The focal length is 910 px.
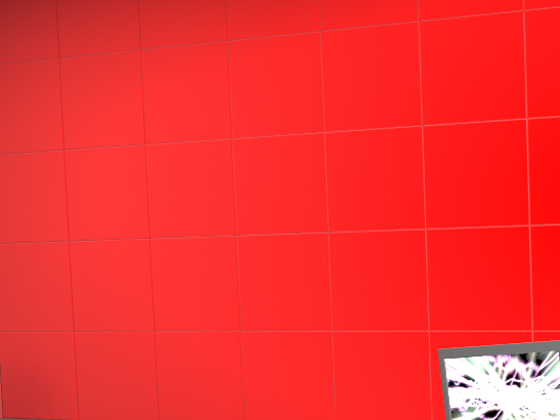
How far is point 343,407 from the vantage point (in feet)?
14.9

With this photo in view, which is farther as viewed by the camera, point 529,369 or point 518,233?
point 518,233

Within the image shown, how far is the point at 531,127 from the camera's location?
4200 mm

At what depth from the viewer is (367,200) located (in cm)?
449

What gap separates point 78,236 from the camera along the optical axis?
16.7 ft

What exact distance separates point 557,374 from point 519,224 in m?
2.04

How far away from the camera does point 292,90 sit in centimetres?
463

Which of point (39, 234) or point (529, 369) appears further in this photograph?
point (39, 234)

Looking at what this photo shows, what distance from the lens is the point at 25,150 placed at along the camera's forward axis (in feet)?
17.1

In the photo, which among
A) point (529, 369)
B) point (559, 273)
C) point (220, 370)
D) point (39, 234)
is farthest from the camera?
point (39, 234)

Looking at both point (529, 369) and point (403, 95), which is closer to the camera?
point (529, 369)

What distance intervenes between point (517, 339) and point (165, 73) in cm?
228

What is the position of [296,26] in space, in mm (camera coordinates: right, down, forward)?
(86, -918, 4624)

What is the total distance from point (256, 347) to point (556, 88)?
1971 mm

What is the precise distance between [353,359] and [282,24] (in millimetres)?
1722

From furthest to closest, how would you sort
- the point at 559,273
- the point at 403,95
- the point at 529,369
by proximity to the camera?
the point at 403,95 → the point at 559,273 → the point at 529,369

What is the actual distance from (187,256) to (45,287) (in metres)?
0.90

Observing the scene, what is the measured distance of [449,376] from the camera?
7.28 feet

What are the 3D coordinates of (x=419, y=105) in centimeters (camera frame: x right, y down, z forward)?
(67, -51, 440)

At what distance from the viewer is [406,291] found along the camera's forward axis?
442cm

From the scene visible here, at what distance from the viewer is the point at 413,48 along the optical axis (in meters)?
4.41

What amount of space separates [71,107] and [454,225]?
220 cm

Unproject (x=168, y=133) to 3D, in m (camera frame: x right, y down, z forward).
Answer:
(-0.58, -0.40, 4.88)
